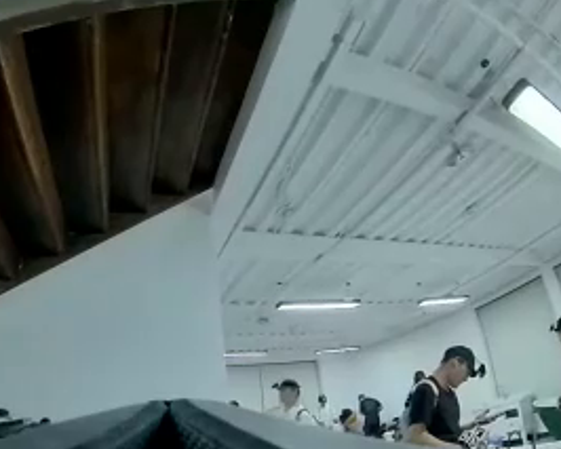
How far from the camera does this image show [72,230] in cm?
146.8

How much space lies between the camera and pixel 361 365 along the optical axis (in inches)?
265.48

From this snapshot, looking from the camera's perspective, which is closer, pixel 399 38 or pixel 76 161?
pixel 76 161

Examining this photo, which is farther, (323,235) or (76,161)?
(323,235)

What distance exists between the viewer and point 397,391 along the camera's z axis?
20.060 ft

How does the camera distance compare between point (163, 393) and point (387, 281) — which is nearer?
point (163, 393)

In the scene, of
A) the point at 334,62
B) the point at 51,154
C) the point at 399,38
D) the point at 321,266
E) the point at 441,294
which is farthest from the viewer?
the point at 441,294

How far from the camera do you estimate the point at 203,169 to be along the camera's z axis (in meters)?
2.001

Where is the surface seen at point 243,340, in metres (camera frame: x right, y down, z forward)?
(-0.551, 1.965, 5.240)

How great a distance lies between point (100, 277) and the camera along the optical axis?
1.478m

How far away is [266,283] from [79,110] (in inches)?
133.04

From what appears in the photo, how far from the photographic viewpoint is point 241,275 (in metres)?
3.676

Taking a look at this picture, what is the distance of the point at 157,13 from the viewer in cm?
87.7

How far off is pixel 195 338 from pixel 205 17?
151.1 cm

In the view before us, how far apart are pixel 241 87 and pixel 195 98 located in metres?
0.292

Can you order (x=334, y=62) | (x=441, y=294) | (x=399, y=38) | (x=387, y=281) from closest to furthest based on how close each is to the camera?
(x=334, y=62) → (x=399, y=38) → (x=387, y=281) → (x=441, y=294)

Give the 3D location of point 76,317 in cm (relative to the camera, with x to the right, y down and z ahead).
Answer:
(-99.3, 47.6, 132.3)

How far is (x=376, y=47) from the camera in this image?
1.640m

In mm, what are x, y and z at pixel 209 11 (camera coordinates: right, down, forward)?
(-209, -798, 1065)

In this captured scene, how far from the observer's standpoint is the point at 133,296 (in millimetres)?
1533

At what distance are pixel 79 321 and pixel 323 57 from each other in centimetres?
169.6

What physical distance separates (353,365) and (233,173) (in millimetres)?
6159

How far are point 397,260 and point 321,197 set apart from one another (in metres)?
1.850
